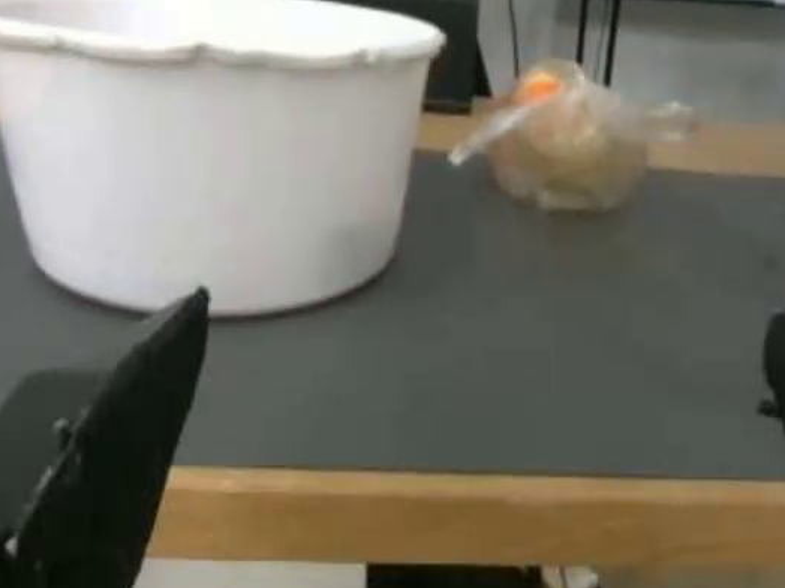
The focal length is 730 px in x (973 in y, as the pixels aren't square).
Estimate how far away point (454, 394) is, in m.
0.290
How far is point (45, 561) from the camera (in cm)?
8.1
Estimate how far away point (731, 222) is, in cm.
49.8
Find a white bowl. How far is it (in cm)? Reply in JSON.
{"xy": [220, 144], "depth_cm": 28.1}
